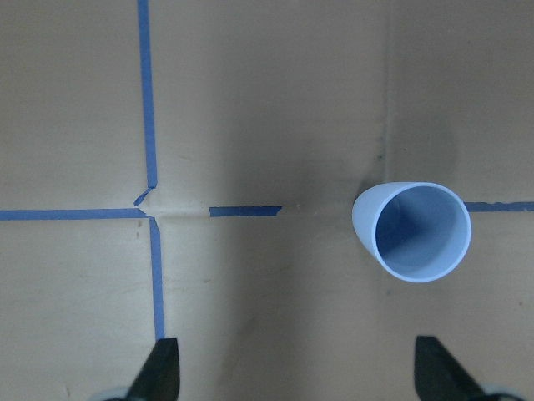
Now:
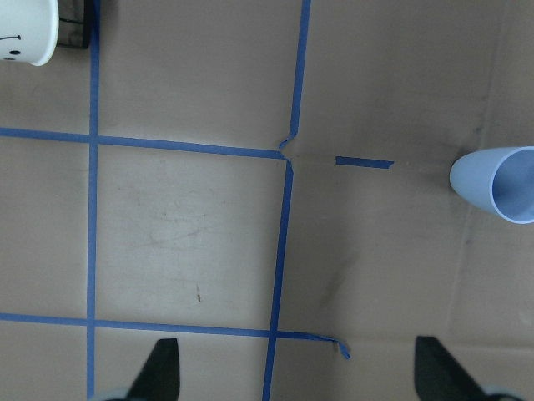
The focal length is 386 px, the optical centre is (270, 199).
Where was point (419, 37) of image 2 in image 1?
[289, 54]
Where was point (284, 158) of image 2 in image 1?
[145, 216]
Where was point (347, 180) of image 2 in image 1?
[227, 234]
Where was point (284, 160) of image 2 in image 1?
[146, 219]
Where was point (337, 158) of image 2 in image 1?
[211, 209]
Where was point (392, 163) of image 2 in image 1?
[280, 208]
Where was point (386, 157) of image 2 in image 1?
[271, 202]
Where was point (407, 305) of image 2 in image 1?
[325, 375]
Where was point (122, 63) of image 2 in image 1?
out of view
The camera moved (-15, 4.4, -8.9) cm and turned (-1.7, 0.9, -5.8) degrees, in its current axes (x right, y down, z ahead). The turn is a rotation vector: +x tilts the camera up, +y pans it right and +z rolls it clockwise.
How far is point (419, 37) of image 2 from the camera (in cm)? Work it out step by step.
Same point in image 1: (289, 54)
Lens distortion: small
With the camera's turn undone = (289, 54) rotated by (1.7, -0.9, 5.8) degrees = (298, 43)
Disparity in x = 298 - 419 = -121 px
Pixels from centre = 298 - 270 = 28 px
Depth = (focal length * move right - pixels from centre * move ahead) / disparity = (386 * (-15) - 28 * (-8.9)) / (-121) = (-5790 - (-249.2)) / (-121) = -5540.8 / (-121) = 45.8 cm
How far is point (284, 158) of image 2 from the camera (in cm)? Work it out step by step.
Same point in image 1: (145, 216)
Lens distortion: small
With the camera's turn undone = (145, 216) rotated by (1.7, -0.9, 5.8) degrees = (138, 192)
Disparity in x = 138 - 284 = -146 px
Pixels from centre = 138 - 270 = -132 px
Depth = (focal length * move right - pixels from centre * move ahead) / disparity = (386 * (-15) - (-132) * (-8.9)) / (-146) = (-5790 - 1174.8) / (-146) = -6964.8 / (-146) = 47.7 cm
